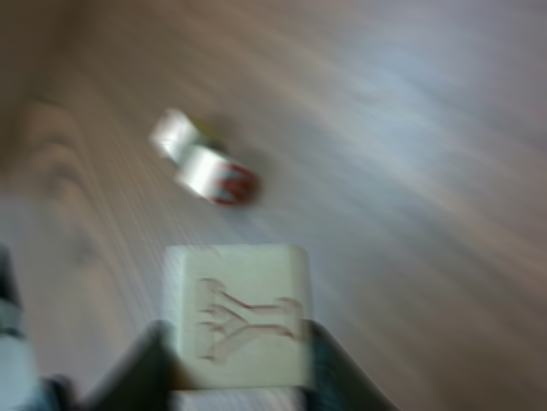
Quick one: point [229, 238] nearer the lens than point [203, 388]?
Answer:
No.
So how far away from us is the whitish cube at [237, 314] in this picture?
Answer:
Around 8 cm.
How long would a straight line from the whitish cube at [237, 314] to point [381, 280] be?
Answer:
About 14 cm.
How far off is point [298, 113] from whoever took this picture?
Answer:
Looks like 25 cm.
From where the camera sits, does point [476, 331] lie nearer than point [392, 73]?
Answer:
Yes.
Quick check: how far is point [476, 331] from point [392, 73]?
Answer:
14 cm or so.
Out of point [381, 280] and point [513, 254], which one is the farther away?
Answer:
Point [381, 280] is the farther one.
